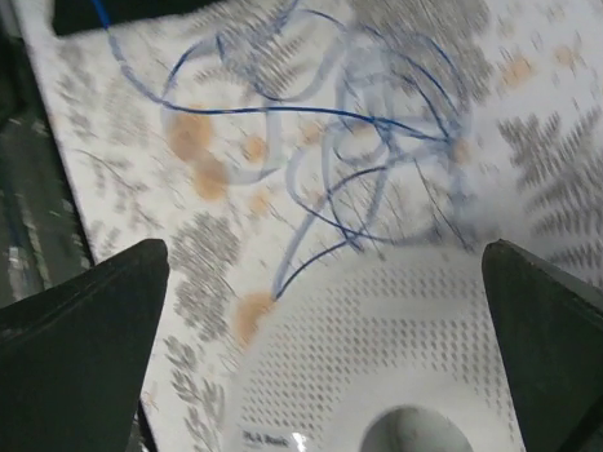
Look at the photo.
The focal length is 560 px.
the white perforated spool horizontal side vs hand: right
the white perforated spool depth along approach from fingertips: 2.9 centimeters
